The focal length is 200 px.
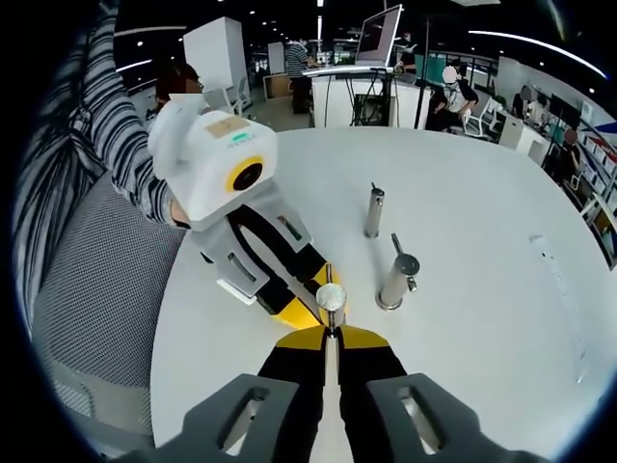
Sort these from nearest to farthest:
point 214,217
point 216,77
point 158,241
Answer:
1. point 214,217
2. point 158,241
3. point 216,77

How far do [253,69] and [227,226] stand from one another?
5264 millimetres

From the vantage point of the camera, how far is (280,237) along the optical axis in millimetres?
160

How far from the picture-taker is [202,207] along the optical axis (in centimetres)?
9.9

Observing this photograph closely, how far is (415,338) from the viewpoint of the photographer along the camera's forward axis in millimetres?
154

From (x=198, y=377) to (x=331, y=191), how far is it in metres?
0.294

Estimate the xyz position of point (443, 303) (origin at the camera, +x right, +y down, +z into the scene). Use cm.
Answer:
(12.6, 7.0, 17.3)

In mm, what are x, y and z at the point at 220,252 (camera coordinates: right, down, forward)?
(-71, 12, 130)

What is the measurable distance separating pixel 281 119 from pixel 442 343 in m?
3.459

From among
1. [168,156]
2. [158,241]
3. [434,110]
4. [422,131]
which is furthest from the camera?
[434,110]

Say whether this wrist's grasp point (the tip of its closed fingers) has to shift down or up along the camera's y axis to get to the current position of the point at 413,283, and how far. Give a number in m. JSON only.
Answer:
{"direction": "up", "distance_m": 0.028}

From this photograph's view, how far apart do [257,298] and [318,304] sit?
0.046 m

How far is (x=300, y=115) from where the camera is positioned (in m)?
2.970

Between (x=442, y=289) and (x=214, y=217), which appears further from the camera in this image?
(x=442, y=289)

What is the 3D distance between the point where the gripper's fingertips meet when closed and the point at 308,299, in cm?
6.3

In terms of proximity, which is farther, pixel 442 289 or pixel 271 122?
pixel 271 122

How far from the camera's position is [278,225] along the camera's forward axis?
159 millimetres

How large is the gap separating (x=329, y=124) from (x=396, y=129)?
1600 mm

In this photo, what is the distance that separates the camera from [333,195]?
0.959 ft

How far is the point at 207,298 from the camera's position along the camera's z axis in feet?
0.617

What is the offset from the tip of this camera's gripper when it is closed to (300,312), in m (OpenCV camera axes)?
(-0.020, -0.004, 0.017)

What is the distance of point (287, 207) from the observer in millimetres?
167

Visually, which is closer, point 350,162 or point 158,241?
point 158,241

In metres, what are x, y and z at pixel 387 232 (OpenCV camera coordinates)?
(0.080, -0.002, 0.240)

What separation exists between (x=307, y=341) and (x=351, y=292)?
10.9cm

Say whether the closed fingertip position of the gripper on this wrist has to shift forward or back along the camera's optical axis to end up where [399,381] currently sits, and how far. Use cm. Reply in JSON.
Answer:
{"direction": "back", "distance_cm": 7.5}

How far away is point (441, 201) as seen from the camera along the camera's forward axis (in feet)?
0.914
